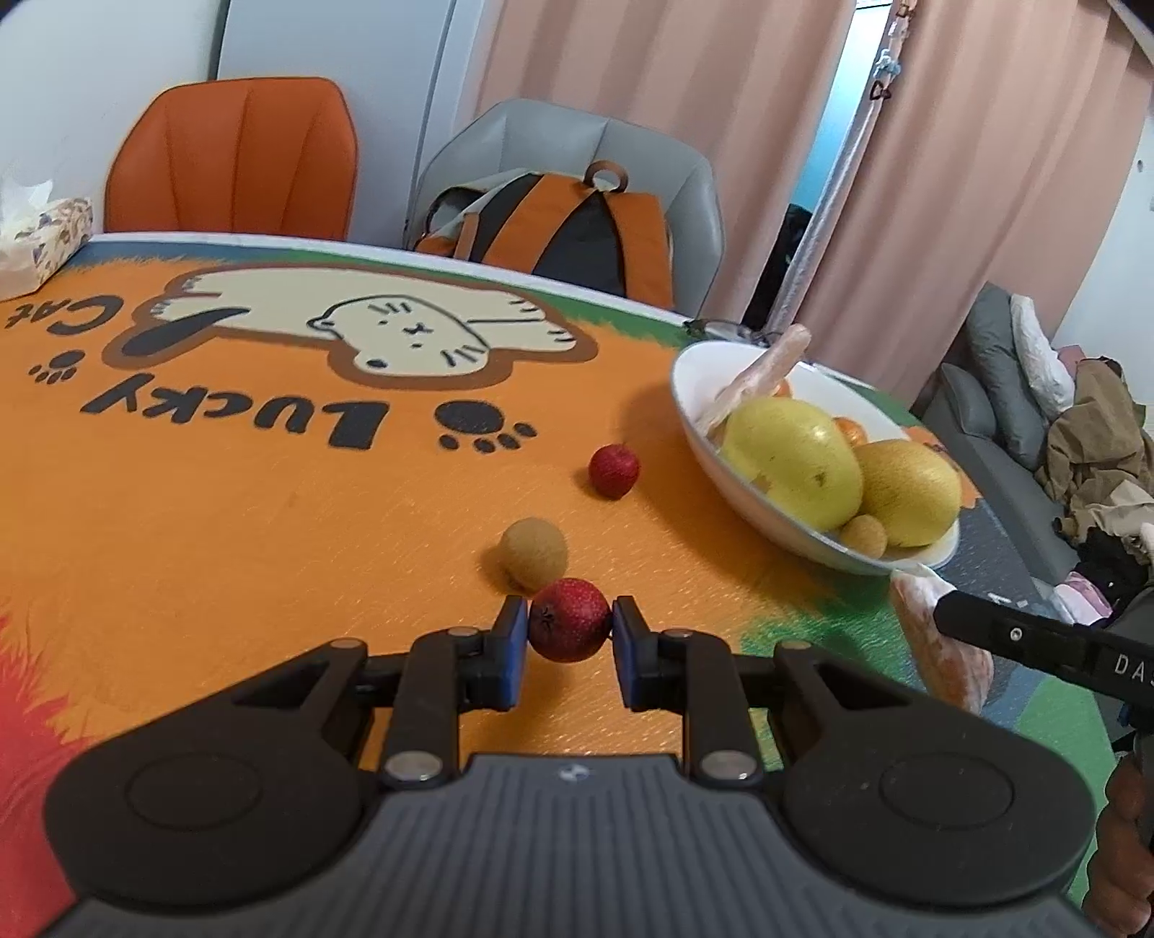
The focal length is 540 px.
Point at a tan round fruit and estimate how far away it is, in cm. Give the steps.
Location: (534, 554)
Edges: (504, 569), (564, 535)
Size in pixels = sqrt((564 - 504)**2 + (569 - 535)**2) = 69 px
True size ~ 2.6 cm
Distance from the camera = focal length * true size / size in pixels = 540 * 2.6 / 69 = 20.3 cm
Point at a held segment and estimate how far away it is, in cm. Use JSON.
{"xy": [938, 643], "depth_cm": 17.2}
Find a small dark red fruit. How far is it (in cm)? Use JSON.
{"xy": [570, 619], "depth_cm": 14.1}
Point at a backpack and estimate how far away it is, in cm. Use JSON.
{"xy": [549, 224], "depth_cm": 65.3}
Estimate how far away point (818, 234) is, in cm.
136.3
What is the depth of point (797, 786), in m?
0.05
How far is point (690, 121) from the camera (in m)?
1.19
